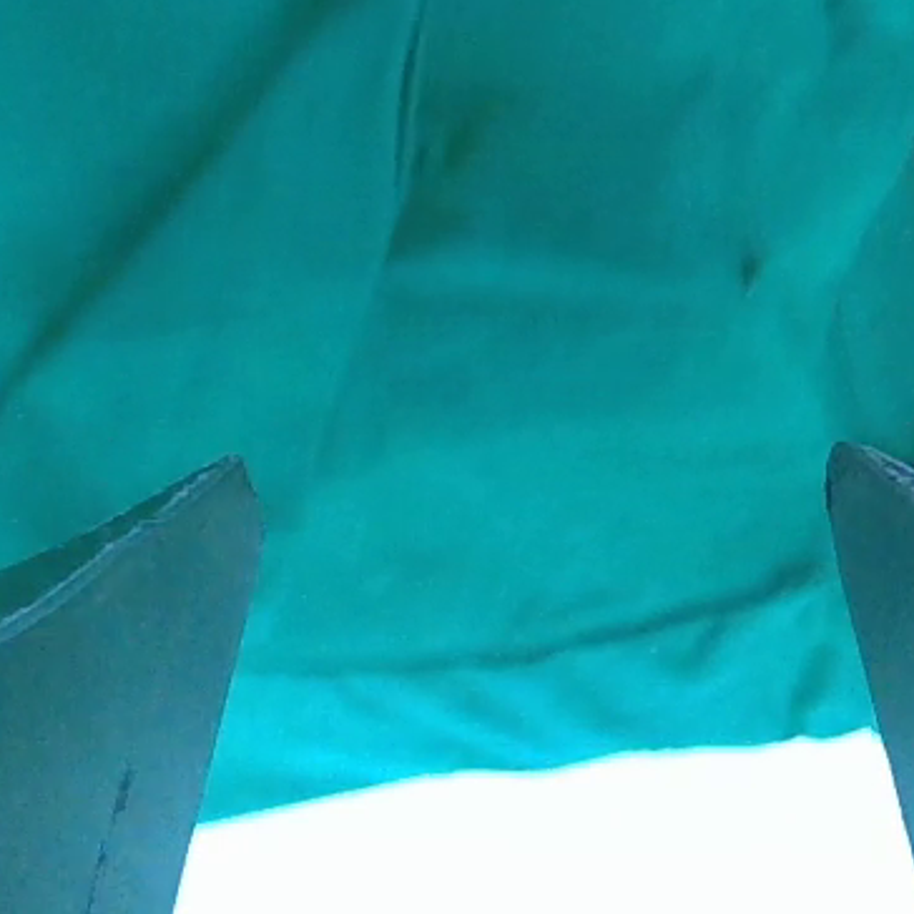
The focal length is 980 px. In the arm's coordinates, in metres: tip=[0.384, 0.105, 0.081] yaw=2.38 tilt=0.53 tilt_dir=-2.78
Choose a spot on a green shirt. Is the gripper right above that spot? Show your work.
Green shirt: at (372, 116)
Where the gripper would land: (473, 317)
Gap right in the image ≈ -0.018 m
Gap up in the image ≈ 0.042 m
Image right, in the arm's axes = (cos(yaw), sin(yaw)) = (cos(2.38), sin(2.38)) = (-0.724, 0.690)
Image up, in the arm's axes = (-sin(yaw), cos(yaw)) = (-0.690, -0.724)
Move = gap right * image right + gap up * image up = -0.018 * (-0.724, 0.690) + 0.042 * (-0.690, -0.724) = (-0.016, -0.043) m
Goal = tip + move = (0.384, 0.105) + (-0.016, -0.043) = (0.368, 0.062) m
Distance to move = sqrt((-0.016)^2 + (-0.043)^2) = 0.046 m
Lined up (within 0.02 m)? 0.046 >= 0.02, so no
